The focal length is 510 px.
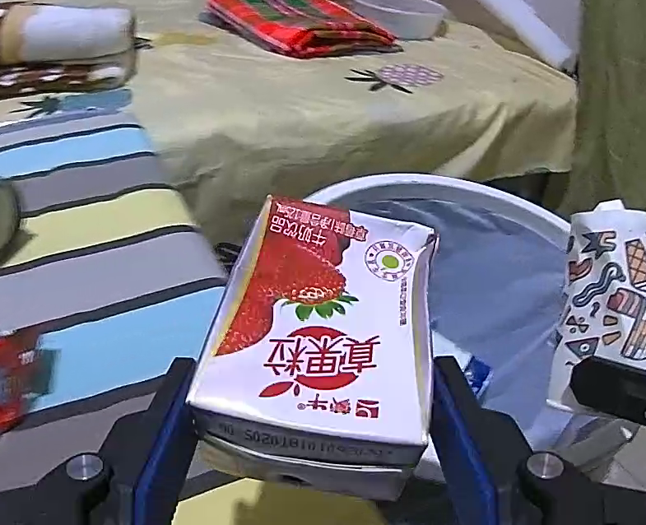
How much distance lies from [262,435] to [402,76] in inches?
31.22

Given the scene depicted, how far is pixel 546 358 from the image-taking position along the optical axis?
335 mm

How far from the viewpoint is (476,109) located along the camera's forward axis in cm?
76.8

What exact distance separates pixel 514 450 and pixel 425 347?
0.116ft

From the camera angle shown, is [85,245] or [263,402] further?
[85,245]

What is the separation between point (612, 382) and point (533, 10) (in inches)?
41.89

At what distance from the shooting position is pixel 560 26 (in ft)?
2.965

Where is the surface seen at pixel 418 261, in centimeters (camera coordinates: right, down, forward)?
(2.5, 0.0, 13.4)

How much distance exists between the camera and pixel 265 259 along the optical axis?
0.419 ft

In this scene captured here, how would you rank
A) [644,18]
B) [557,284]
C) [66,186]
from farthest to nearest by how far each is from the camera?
[644,18] > [557,284] > [66,186]

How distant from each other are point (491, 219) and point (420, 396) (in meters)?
0.292

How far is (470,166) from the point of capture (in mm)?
787

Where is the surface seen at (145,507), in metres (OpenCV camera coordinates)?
(-0.028, 0.040, 0.072)

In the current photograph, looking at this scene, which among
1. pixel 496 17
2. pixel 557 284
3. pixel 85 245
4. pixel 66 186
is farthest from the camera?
pixel 496 17

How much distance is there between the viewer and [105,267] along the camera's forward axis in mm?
256

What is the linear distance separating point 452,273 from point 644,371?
0.246 meters

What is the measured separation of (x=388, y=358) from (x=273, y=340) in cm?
2.5

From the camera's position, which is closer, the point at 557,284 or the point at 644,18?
the point at 557,284

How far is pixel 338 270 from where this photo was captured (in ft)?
0.422

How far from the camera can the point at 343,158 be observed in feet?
2.125

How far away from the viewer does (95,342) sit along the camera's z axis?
0.712 ft

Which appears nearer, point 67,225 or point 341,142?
point 67,225

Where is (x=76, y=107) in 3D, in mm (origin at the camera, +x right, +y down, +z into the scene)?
(-320, -198, 579)
